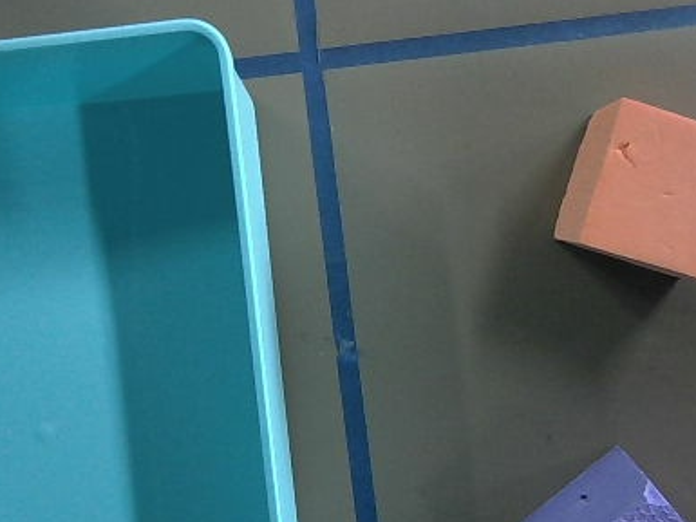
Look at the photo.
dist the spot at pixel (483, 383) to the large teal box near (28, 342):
8.3 in
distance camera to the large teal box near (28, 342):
15.7 in
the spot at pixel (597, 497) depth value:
14.4 in
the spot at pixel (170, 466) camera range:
15.8 in
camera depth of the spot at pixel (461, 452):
15.6 in
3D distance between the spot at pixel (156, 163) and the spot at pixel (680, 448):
10.9 in
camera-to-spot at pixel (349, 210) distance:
15.4 in
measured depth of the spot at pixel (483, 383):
15.5 in
